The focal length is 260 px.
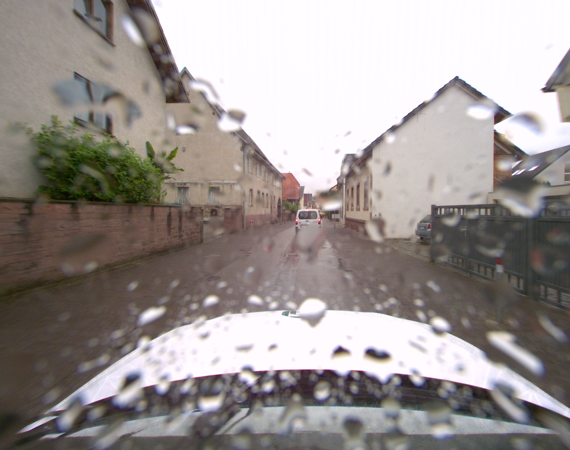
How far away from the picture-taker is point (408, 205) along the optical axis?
1453cm

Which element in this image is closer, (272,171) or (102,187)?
(102,187)

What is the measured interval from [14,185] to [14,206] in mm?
1771

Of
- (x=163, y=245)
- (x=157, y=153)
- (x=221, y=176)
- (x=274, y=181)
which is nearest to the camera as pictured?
(x=163, y=245)

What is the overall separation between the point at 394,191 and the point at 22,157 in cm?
1478

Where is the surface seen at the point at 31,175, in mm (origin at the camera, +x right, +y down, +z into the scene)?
(-5466, -1081, 5884)

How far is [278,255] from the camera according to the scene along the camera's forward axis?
9322 millimetres

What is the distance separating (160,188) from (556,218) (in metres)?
9.02

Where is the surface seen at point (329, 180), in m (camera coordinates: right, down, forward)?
(4.61, -4.53, 26.02)

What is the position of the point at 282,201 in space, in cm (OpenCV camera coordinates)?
(-35, -470, 5088)

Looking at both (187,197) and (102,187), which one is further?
(187,197)

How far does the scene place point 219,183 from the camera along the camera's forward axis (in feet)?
70.4

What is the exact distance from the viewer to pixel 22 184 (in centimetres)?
574

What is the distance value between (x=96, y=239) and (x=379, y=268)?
6857mm

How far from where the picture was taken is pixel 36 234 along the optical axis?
15.5ft

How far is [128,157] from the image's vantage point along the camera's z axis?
6.85 metres

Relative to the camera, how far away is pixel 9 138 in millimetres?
5438

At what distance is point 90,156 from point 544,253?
9122 mm

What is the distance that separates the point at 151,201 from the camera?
7984 millimetres

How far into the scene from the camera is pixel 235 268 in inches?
278

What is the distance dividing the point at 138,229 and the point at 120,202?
95cm

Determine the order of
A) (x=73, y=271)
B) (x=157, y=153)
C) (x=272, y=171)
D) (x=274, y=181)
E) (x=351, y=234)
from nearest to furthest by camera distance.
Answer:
1. (x=73, y=271)
2. (x=157, y=153)
3. (x=351, y=234)
4. (x=272, y=171)
5. (x=274, y=181)

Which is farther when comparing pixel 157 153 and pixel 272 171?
pixel 272 171
